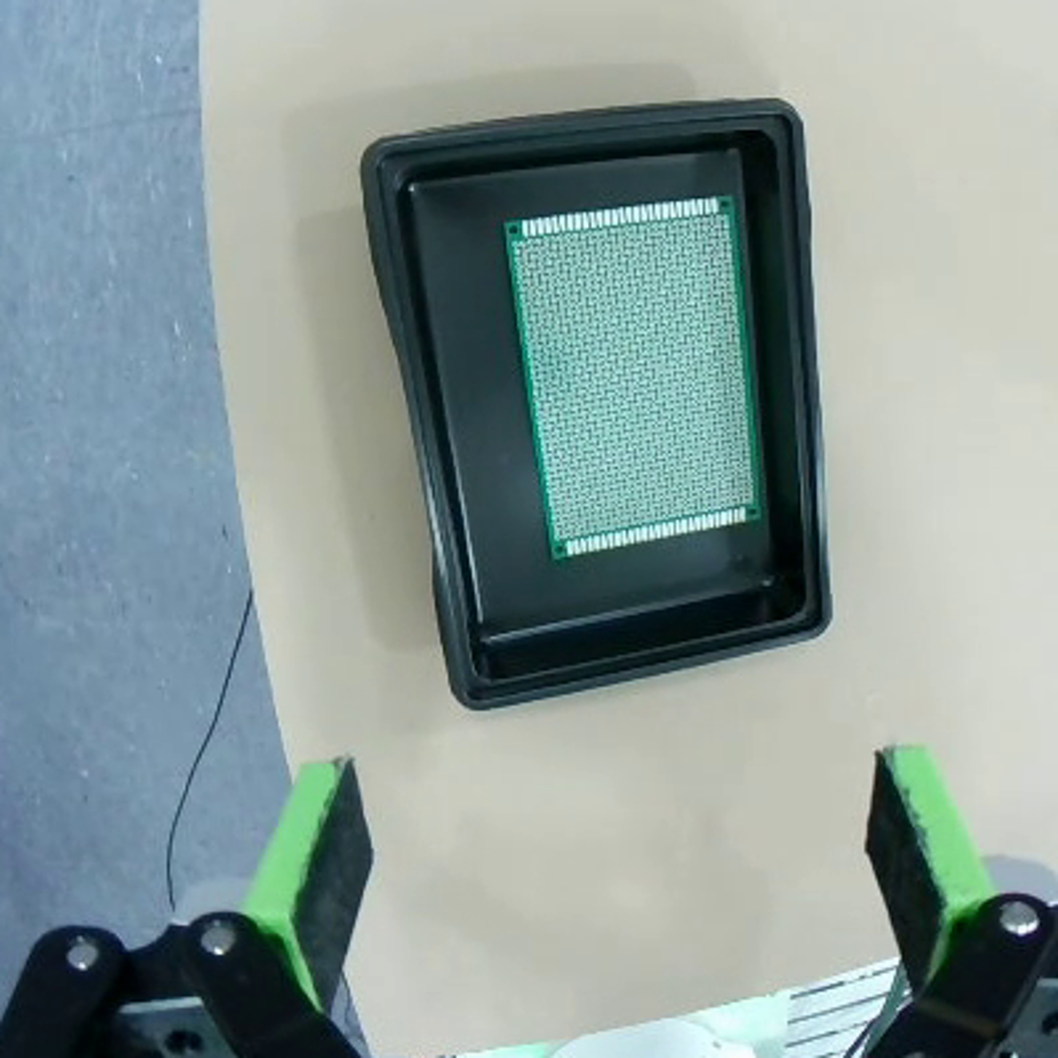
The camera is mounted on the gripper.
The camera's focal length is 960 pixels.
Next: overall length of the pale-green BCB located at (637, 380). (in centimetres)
11.9 centimetres.
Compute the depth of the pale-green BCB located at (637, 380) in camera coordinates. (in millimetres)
330 millimetres.
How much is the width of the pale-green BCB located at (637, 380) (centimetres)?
8.0 centimetres.
